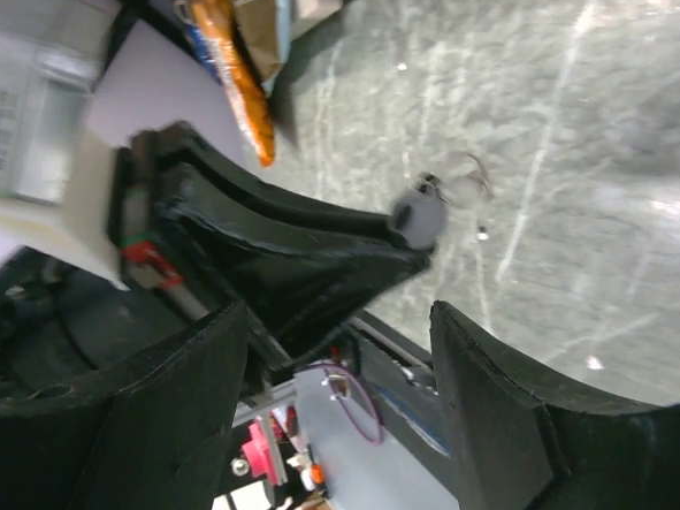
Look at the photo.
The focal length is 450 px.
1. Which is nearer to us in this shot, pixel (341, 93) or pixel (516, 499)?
pixel (516, 499)
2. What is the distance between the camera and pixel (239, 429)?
~156.5 cm
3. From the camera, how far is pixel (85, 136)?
~14.6 cm
